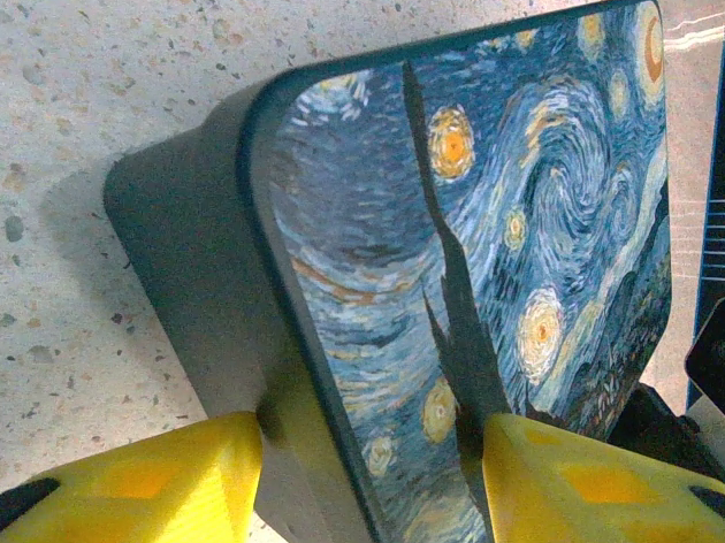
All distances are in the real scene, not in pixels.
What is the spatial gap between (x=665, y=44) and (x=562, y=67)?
42.9 cm

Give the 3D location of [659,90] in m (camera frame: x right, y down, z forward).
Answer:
(0.100, -0.061, 0.149)

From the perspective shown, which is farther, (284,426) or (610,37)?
(610,37)

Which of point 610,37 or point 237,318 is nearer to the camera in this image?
point 237,318

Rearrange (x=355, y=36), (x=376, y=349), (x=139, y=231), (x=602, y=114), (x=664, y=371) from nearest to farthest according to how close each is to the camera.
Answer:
(x=376, y=349), (x=139, y=231), (x=602, y=114), (x=355, y=36), (x=664, y=371)

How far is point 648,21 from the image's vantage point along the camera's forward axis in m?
0.14

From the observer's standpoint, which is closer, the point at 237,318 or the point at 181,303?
the point at 237,318

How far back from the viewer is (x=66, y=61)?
9.9 cm

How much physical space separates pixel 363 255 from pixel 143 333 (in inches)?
3.08

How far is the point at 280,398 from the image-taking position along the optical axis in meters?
0.07

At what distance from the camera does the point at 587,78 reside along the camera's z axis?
108mm

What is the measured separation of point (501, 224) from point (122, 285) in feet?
0.30

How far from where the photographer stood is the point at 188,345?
106 millimetres

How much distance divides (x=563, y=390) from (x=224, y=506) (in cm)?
8.5

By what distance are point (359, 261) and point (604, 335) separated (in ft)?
0.33

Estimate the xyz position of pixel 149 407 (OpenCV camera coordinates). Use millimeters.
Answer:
(-56, 36, 117)

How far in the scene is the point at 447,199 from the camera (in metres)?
0.07

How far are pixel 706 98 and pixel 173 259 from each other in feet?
2.21

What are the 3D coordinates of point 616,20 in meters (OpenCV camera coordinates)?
(0.068, -0.068, 0.119)

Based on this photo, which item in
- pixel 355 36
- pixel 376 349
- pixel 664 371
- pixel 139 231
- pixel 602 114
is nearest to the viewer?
pixel 376 349

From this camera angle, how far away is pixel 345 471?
0.07 m

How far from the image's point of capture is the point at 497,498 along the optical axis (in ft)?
0.27

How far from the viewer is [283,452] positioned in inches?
3.36
